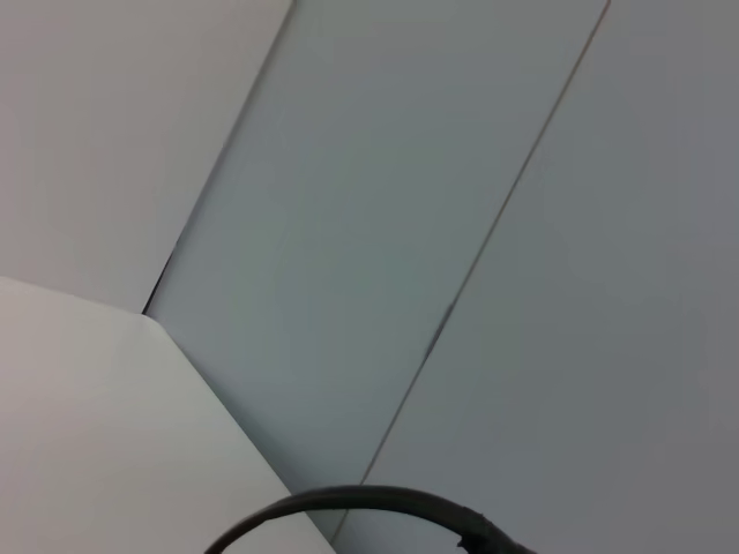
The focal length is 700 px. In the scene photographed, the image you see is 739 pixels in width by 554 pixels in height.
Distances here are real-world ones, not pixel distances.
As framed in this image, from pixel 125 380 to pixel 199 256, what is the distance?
0.658 ft

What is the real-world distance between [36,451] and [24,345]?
6.65 inches

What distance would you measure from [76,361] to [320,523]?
0.829 ft

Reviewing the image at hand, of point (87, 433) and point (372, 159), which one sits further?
point (372, 159)

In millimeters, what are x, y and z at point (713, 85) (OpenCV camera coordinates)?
(203, -117, 427)

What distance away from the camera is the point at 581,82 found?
1.627 feet

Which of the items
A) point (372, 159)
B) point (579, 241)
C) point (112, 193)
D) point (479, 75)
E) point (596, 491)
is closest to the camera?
point (596, 491)

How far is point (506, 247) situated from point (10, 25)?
1.610ft

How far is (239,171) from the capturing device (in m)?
0.773

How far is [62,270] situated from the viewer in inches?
29.71

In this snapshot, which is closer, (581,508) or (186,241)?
(581,508)

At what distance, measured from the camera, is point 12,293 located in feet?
2.257

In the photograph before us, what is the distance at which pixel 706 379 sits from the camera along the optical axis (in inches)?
15.18

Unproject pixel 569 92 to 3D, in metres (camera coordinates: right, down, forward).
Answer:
(0.137, -0.132, 0.501)

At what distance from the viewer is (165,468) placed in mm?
515

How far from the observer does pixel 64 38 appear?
666 millimetres

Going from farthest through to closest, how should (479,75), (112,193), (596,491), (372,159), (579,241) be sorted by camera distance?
(112,193)
(372,159)
(479,75)
(579,241)
(596,491)

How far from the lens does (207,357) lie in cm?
73.4

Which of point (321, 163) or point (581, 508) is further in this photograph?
point (321, 163)

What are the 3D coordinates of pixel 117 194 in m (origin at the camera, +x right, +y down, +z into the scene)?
(-0.279, -0.090, 0.754)

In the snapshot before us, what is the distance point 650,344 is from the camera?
16.26 inches

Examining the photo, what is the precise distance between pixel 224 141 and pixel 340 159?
20.0 centimetres

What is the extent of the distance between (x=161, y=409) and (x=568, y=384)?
0.349m
